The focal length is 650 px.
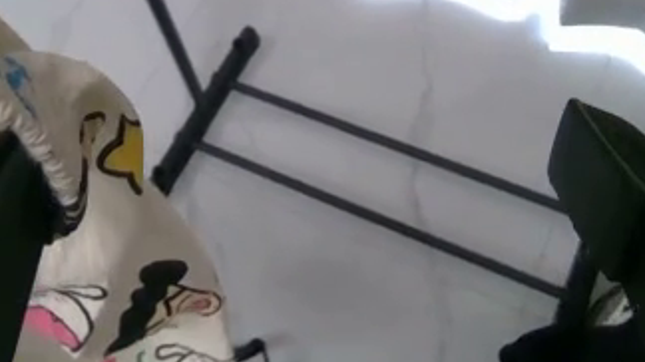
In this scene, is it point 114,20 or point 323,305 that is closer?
point 323,305

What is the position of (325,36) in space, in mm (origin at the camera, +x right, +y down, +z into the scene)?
(1, -286, 1263)

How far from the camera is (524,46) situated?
1224mm

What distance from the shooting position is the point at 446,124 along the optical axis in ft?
3.881

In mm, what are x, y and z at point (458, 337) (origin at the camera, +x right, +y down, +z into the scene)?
(208, 242, 1044)

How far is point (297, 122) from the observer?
1200 mm

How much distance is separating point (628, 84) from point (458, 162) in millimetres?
339

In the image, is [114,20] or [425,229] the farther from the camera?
[114,20]

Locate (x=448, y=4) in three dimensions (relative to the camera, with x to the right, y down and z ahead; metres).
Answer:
(0.243, -0.347, 1.266)

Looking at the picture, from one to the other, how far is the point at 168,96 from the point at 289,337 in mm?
517

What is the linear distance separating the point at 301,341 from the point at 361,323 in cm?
10.0

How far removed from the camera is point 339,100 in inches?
47.82

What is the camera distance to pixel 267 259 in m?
1.106

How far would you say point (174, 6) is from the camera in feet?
4.314

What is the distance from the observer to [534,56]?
1.216 meters

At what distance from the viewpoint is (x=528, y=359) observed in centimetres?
59.3

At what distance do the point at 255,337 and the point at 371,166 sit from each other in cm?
35.7

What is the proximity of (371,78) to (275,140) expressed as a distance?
218 millimetres

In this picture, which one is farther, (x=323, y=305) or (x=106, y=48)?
(x=106, y=48)

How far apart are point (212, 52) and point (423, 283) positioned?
0.604m

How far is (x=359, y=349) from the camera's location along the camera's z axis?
104.5 centimetres
